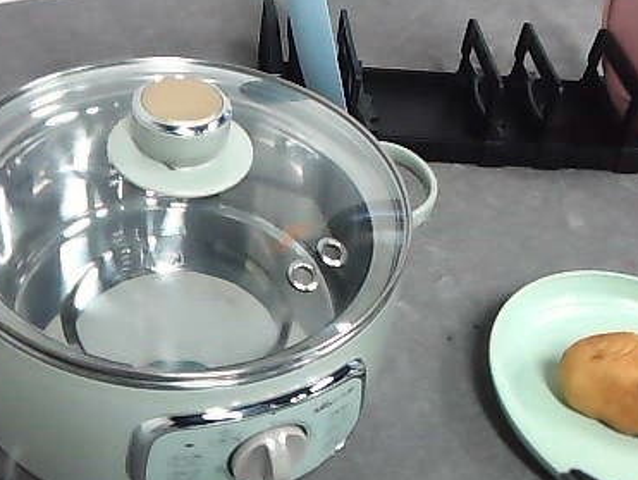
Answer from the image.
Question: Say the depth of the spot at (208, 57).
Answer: Its depth is about 77.0cm.

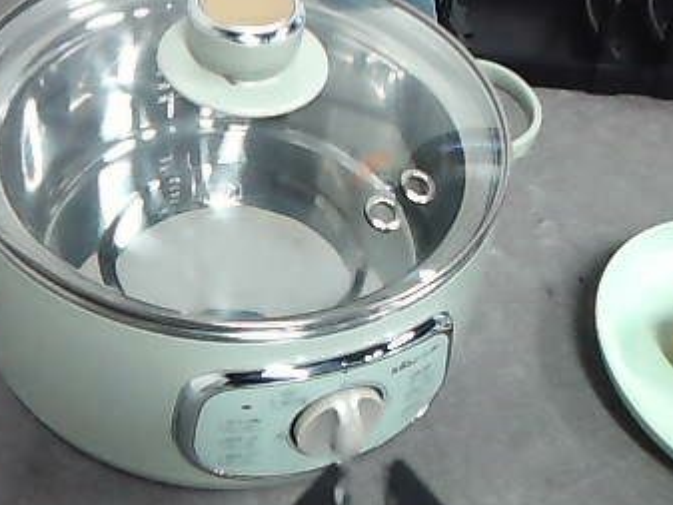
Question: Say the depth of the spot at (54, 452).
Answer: Its depth is about 44.3cm.

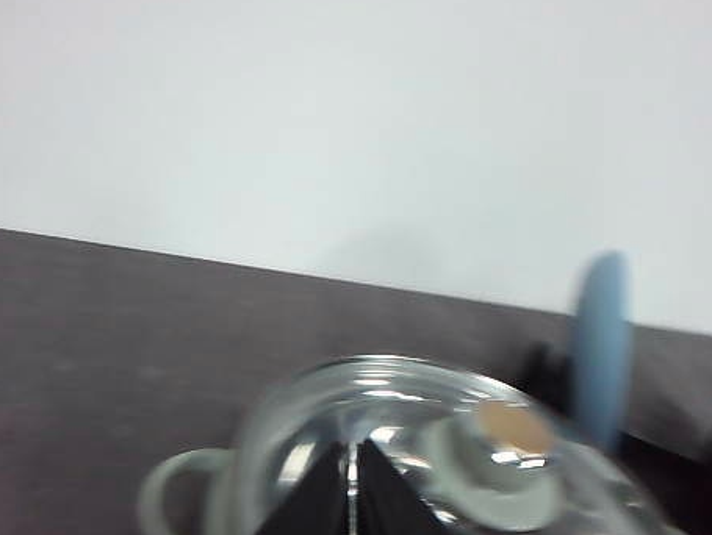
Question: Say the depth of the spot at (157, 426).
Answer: Its depth is about 54.0cm.

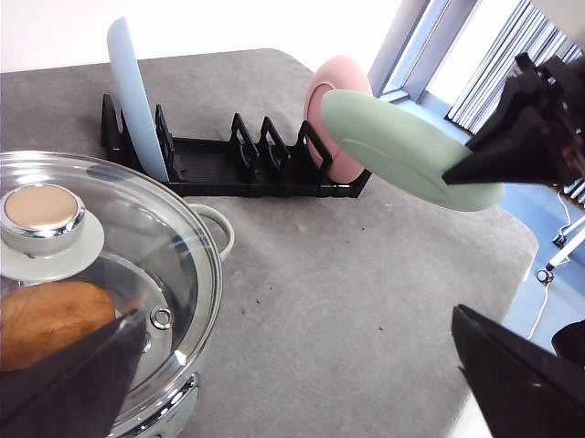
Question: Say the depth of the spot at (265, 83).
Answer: Its depth is about 94.9cm.

